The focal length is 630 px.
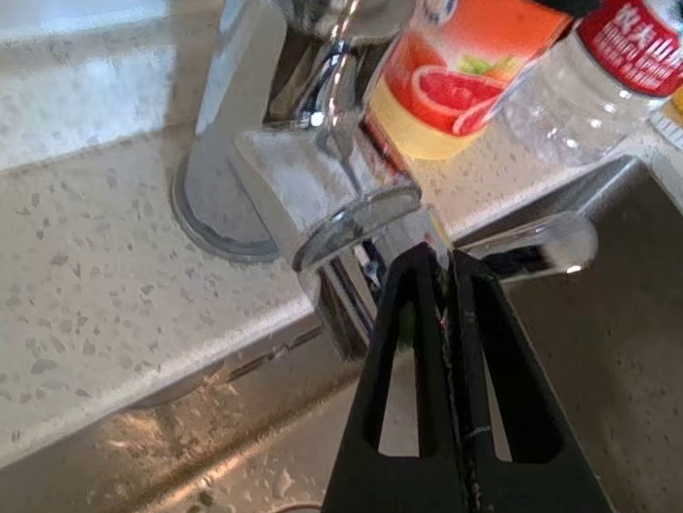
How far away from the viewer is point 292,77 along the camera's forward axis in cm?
16.9

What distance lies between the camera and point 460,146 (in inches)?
10.91

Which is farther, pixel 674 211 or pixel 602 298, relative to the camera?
pixel 602 298

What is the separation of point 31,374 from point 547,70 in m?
0.236

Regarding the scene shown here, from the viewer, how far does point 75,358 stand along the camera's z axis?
0.201 metres

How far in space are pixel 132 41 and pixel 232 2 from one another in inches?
2.14

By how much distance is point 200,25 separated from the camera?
0.727 ft

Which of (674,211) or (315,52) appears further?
(674,211)

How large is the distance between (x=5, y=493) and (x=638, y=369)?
0.378 m

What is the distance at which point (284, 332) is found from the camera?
0.801 feet

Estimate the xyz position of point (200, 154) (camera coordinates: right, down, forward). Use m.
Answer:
(-0.046, -0.033, 0.213)

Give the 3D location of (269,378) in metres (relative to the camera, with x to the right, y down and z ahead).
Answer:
(-0.034, 0.058, 0.299)

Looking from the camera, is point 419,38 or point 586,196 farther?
point 586,196

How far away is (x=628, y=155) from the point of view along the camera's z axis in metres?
0.363

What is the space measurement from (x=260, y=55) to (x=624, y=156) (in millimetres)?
267

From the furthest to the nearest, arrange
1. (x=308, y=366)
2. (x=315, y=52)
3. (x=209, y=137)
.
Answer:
(x=308, y=366)
(x=209, y=137)
(x=315, y=52)

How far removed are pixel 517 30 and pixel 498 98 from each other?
0.111 feet

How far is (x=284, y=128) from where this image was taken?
7.12 inches

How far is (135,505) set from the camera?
0.363 metres

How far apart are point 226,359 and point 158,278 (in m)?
0.037

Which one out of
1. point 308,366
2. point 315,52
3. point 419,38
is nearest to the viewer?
point 315,52

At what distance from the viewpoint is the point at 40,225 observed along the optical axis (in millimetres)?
216

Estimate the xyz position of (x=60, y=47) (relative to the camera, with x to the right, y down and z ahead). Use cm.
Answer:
(-8.4, -6.2, 19.8)
